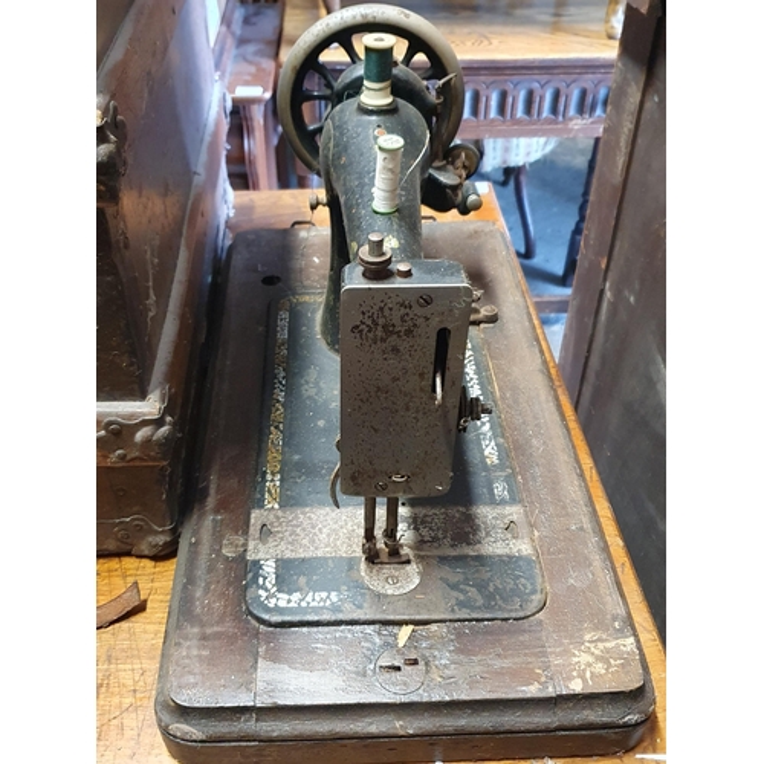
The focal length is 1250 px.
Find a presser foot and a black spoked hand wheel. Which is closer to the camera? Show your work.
Presser foot: pixel (385, 553), depth ≈ 75.6 cm
Black spoked hand wheel: pixel (324, 80), depth ≈ 88.5 cm
Comparison: 75.6 < 88.5
Answer: presser foot
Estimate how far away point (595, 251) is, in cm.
103.0
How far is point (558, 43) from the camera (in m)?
1.318
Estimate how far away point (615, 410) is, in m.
1.003
